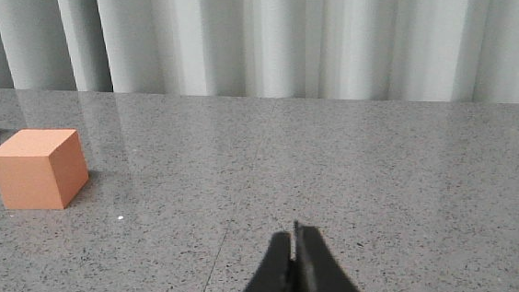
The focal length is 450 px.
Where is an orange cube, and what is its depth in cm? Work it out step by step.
Pixel: (42, 172)
Opposite edges: (42, 129), (42, 208)
Size in the image = 208 - 129 = 79 px
Actual size ≈ 8.2 cm
Distance from the camera = focal length · actual size / size in the image = 450 · 8.2 / 79 = 46.7 cm
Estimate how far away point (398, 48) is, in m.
0.710
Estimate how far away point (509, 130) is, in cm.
61.4
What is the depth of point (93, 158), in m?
0.553
